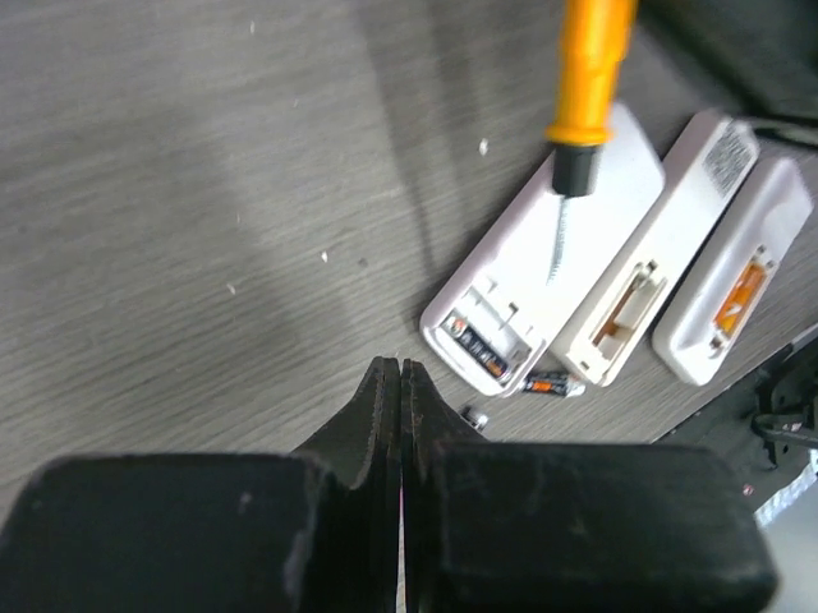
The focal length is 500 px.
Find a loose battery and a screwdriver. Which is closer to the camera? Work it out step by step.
Loose battery: pixel (552, 385), depth ≈ 23.7 cm
Screwdriver: pixel (591, 77), depth ≈ 13.5 cm
Compare the depths: 13.5 < 23.7
Answer: screwdriver
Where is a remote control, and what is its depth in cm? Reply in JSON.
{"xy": [582, 211], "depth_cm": 21.5}
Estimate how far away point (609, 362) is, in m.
0.234
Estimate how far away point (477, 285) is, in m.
0.201
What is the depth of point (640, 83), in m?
0.237
